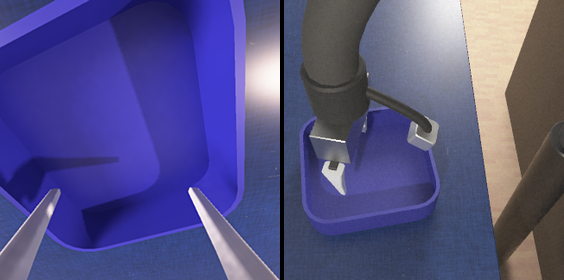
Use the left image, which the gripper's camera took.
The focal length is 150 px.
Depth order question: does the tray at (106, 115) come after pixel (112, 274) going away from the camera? no
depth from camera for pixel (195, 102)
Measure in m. approximately 0.146 meters
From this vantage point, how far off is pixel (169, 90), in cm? approximately 13.7 centimeters
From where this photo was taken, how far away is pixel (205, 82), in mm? approximately 127 millimeters
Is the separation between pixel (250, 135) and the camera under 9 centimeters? no
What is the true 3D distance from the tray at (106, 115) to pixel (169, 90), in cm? approximately 6.3 centimeters
